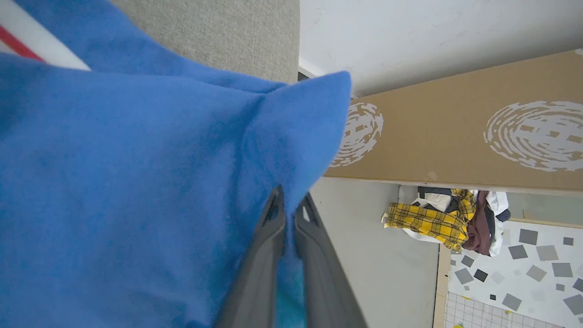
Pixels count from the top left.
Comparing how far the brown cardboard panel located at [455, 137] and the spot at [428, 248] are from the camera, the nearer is the brown cardboard panel located at [455, 137].
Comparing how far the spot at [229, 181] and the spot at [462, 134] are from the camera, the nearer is the spot at [229, 181].
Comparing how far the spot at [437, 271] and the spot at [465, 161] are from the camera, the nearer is the spot at [465, 161].
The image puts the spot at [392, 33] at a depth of 46.2 centimeters.
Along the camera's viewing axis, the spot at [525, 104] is 40.2 centimeters out.
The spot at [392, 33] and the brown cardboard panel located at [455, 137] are 26.2 centimeters apart.
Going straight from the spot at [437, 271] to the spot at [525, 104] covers 145.6 centimeters.
